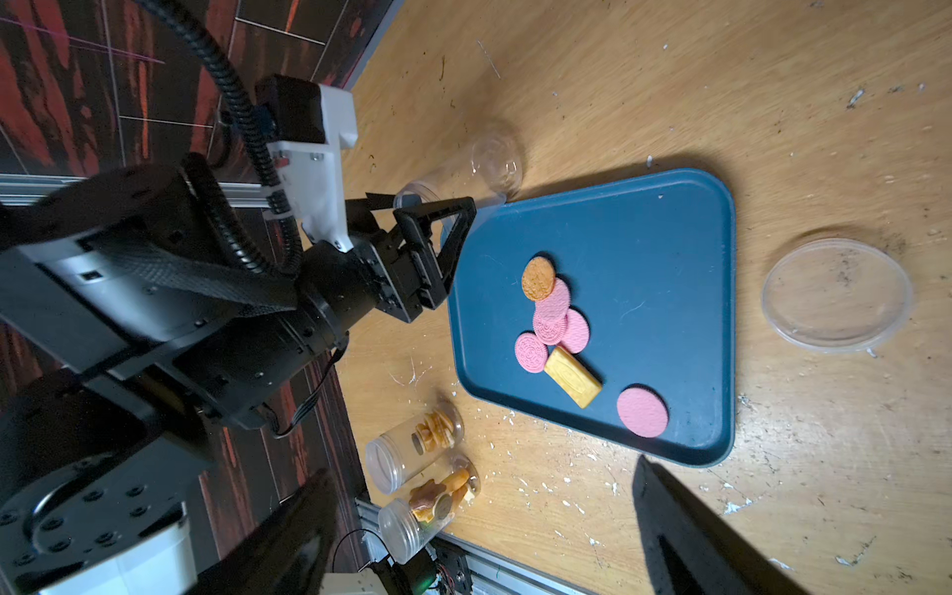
Suppose the wrist-camera picture is spun 180 degrees. Of the tan round at (540, 271) or the upended jar at (411, 445), which ends up closer to the image's top?
The upended jar.
If arms enter from the left and right edges of the photo and the nearer arm always does the grasp, should the right arm take the blue tray at (639, 244)?
Yes.
